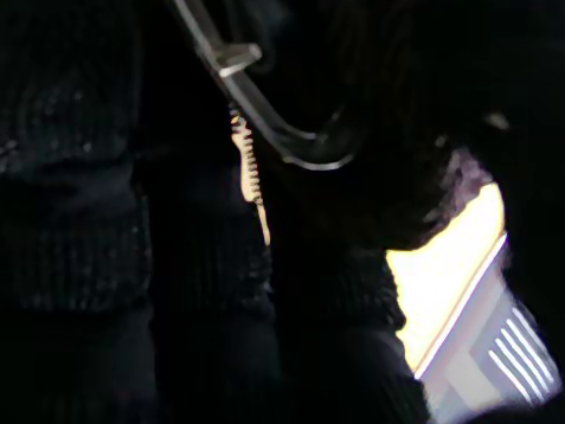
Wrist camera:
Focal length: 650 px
Tell me how far into the scene the point at (45,344) sits, measured from the camera.
[A] 35.4 centimetres
[B] 16.2 centimetres
[C] 7.4 centimetres
Answer: [C]
Depth reading at the metal buckle at (246,64)?
[A] 9.1 centimetres
[B] 15.8 centimetres
Answer: [A]
What distance separates the point at (98,391) from the camera?
[A] 4.8 centimetres
[B] 7.5 centimetres
Answer: [B]
Measure how far the metal buckle at (246,64) and the point at (121,377) are from each other.
[A] 2.2 centimetres
[B] 4.5 centimetres
[C] 9.2 centimetres
Answer: [B]
Which is the closer of the two, the point at (501,377) or the point at (27,257)?
[A] the point at (501,377)
[B] the point at (27,257)
Answer: [B]
Give the depth of the point at (424,70) relative to the camera.
[A] 14.5 centimetres
[B] 5.4 centimetres
[C] 23.6 centimetres
[D] 8.9 centimetres
Answer: [D]
Find the depth of the point at (121,377).
[A] 7.7 centimetres
[B] 16.1 centimetres
[C] 3.7 centimetres
[D] 1.8 centimetres
Answer: [A]
